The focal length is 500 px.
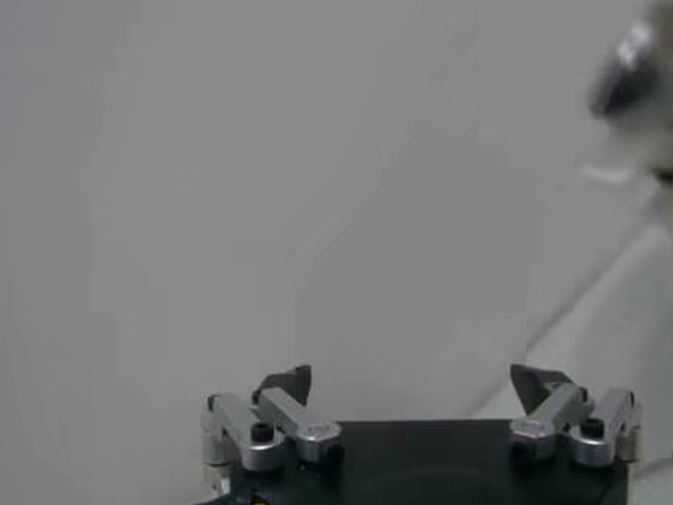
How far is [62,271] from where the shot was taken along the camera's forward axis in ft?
2.429

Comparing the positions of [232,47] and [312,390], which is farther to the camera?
[312,390]

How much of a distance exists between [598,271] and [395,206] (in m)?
0.297

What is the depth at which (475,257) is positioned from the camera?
67.9 centimetres

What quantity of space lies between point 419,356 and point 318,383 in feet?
0.505

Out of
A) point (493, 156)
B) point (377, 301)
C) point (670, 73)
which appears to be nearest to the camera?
point (670, 73)

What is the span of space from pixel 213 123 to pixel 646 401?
0.598m

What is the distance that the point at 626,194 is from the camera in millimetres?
641

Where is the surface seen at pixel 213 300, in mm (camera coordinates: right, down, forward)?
(-172, 68, 727)

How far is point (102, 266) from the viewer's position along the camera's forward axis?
0.734m

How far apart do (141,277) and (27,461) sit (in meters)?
0.358

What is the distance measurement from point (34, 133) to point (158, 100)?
0.175 metres

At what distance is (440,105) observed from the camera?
646 millimetres

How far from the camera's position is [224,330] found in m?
0.734

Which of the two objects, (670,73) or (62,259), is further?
(62,259)

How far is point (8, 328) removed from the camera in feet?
2.513

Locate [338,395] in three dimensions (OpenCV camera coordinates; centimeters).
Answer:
(0.4, 21.1, 73.6)

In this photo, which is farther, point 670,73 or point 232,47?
point 232,47

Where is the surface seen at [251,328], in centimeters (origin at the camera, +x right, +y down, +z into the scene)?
(-12.0, 11.0, 73.0)

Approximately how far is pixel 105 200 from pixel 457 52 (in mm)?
513

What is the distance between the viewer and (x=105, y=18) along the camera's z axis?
0.666 metres

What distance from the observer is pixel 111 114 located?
26.94 inches

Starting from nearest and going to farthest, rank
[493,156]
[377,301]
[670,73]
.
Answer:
[670,73] < [493,156] < [377,301]
